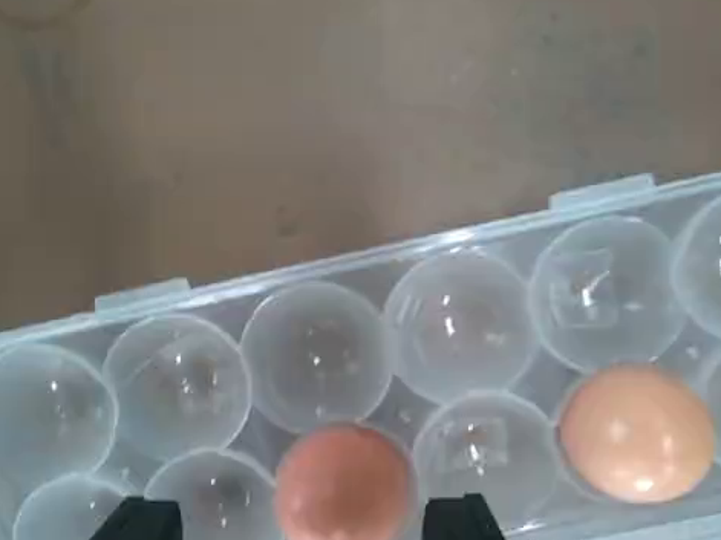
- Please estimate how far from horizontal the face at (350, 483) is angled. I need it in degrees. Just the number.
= 32
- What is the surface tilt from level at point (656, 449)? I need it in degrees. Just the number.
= 20
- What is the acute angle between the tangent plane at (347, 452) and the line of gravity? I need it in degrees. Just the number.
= 39
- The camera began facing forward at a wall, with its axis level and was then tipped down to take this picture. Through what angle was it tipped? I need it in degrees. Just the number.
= 87
